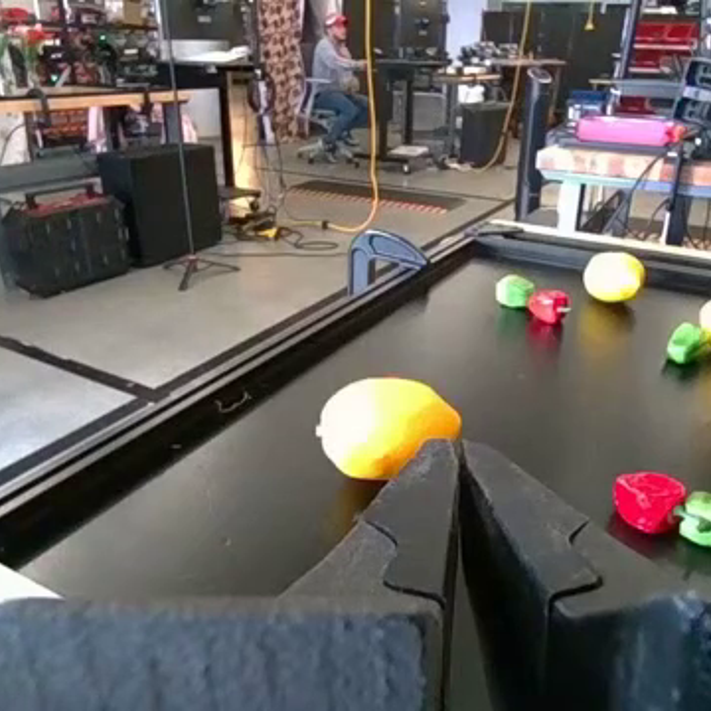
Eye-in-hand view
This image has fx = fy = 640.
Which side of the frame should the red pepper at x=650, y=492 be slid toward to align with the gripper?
left

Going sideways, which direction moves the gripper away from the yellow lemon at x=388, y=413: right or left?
right

